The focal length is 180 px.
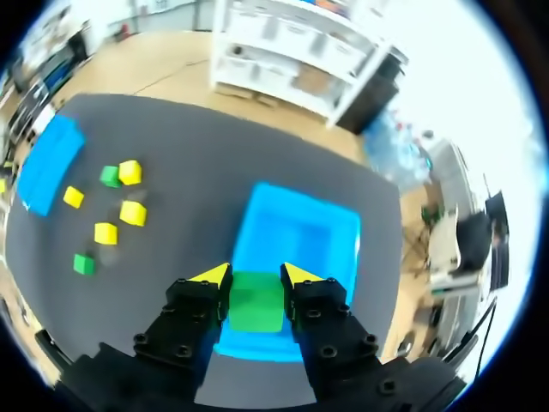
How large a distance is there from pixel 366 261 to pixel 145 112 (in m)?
0.58

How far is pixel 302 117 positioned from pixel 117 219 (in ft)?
4.98

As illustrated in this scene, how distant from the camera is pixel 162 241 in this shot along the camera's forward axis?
246mm

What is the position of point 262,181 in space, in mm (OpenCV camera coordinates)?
(-4, -34, 316)

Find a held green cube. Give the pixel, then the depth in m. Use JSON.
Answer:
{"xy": [253, 313], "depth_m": 0.095}

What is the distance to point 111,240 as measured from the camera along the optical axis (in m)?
0.21

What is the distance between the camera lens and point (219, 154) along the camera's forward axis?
1.044 feet

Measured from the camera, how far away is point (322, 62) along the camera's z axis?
92.1 centimetres

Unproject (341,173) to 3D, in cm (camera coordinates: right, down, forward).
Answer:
(16.6, -5.8, 36.2)

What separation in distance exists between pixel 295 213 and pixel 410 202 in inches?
67.87

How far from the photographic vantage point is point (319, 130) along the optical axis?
1406 millimetres

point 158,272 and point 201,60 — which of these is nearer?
point 158,272

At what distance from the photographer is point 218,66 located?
1169 millimetres

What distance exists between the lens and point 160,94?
124.4 cm

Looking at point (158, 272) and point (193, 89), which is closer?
point (158, 272)

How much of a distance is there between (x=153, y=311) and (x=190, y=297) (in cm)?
22.6

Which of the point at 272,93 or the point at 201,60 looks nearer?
the point at 272,93

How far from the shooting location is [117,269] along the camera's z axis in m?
0.21
